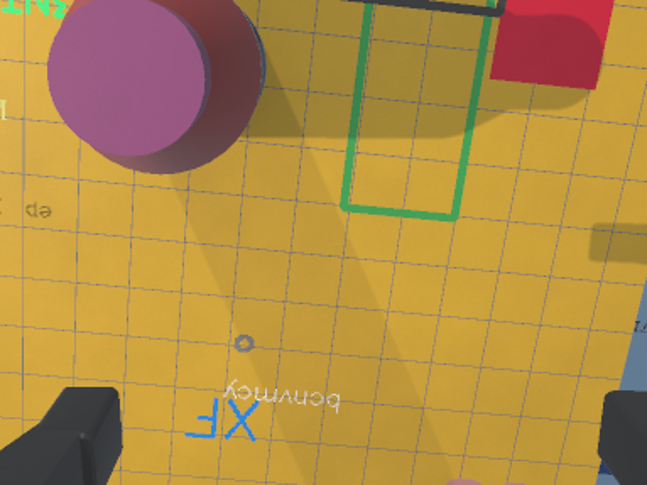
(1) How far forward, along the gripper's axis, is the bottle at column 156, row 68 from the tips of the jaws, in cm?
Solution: 2.3
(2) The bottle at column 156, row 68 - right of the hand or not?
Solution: No.
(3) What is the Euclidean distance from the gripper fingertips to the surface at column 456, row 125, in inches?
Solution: 5.9
